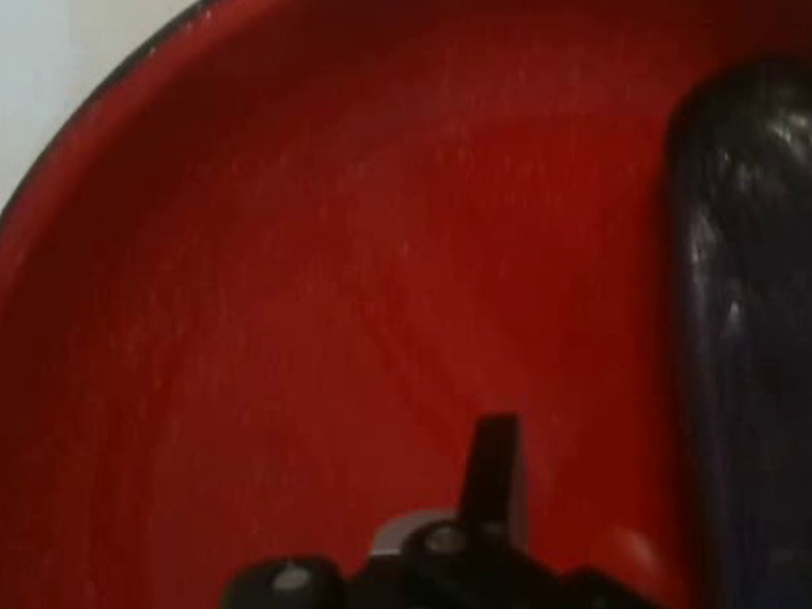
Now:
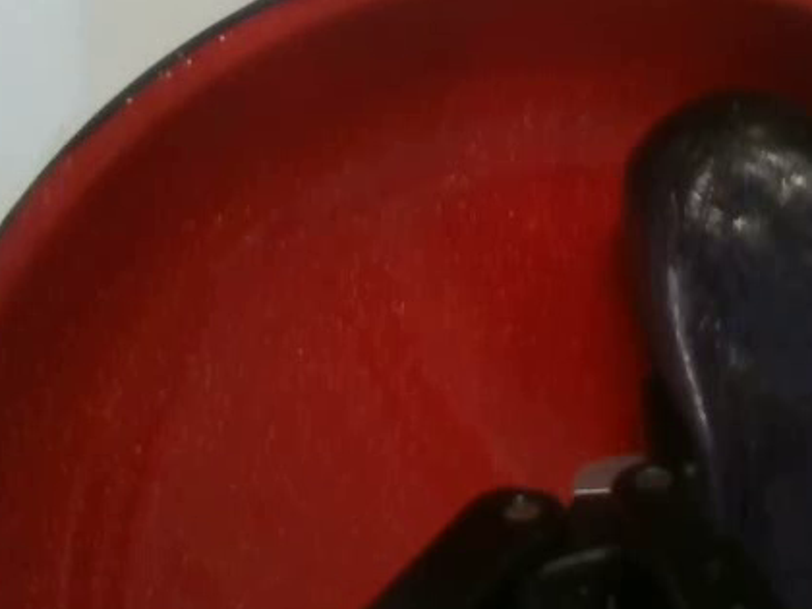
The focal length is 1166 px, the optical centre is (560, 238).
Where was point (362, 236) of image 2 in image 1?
[367, 183]
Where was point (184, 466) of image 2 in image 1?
[201, 398]
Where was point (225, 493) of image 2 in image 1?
[240, 422]
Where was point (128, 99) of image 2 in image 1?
[149, 51]
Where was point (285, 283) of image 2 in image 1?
[294, 226]
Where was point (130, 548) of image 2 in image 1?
[151, 473]
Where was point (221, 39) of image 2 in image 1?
out of view
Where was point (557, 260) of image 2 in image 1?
[550, 203]
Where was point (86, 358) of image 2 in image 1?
[109, 296]
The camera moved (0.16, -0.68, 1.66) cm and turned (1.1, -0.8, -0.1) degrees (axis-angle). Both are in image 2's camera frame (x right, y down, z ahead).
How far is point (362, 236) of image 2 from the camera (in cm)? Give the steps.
Match in image 1: (367, 183)
Lens distortion: small
Corrected for the turn = (367, 183) rotated by (-1.1, 0.8, 0.1) degrees = (384, 205)
Parallax in y = 205 - 236 = -31 px
Pixels from centre = 205 - 238 = -33 px
Depth = (focal length × move down - pixels from centre × move ahead) / parallax = (1166 × (-0.68) - (-33) × 1.66) / (-31) = (-792.88 - (-54.78)) / (-31) = -738.1 / (-31) = 23.8 cm
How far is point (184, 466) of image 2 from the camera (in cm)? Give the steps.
Match in image 1: (201, 398)
Lens distortion: small
Corrected for the turn = (201, 398) rotated by (-1.1, 0.8, 0.1) degrees = (217, 420)
Parallax in y = 420 - 466 = -46 px
Pixels from centre = 420 - 238 = 182 px
Depth = (focal length × move down - pixels from centre × move ahead) / parallax = (1166 × (-0.68) - 182 × 1.66) / (-46) = (-792.88 - 302.12) / (-46) = -1095 / (-46) = 23.8 cm
